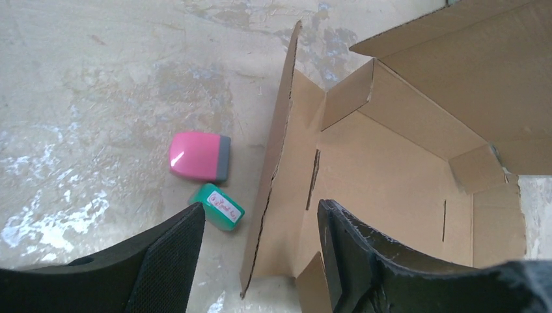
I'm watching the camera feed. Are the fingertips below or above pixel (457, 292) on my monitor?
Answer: In the image, the fingertips are above pixel (457, 292).
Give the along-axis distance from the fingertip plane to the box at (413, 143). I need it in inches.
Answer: Around 7.1 in forward.
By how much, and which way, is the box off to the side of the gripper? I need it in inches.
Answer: That's 7.3 in to the right.
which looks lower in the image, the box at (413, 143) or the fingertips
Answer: In the image, the fingertips appear lower than the box at (413, 143).
